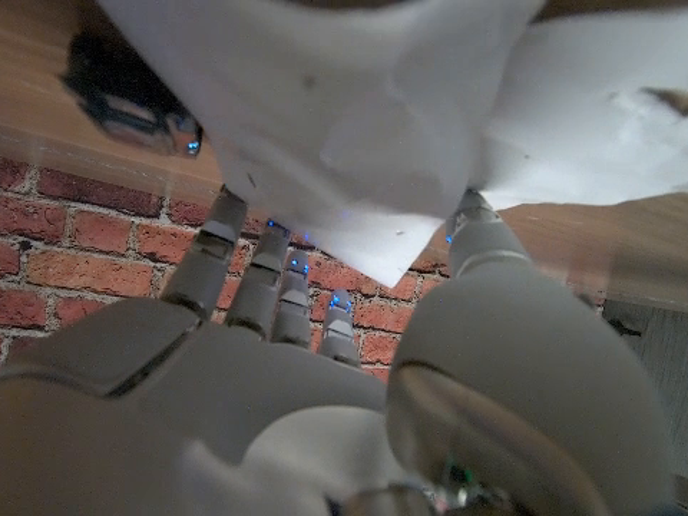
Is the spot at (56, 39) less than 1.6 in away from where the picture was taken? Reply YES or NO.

NO

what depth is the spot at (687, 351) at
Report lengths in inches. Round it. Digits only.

63

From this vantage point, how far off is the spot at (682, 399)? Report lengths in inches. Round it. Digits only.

62

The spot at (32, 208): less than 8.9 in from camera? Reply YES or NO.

NO

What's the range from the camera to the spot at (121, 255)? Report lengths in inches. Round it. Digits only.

21

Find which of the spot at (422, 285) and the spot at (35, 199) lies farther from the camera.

spot at (422, 285)

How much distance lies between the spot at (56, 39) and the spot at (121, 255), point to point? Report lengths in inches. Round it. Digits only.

22

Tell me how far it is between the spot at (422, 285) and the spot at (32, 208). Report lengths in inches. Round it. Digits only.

30

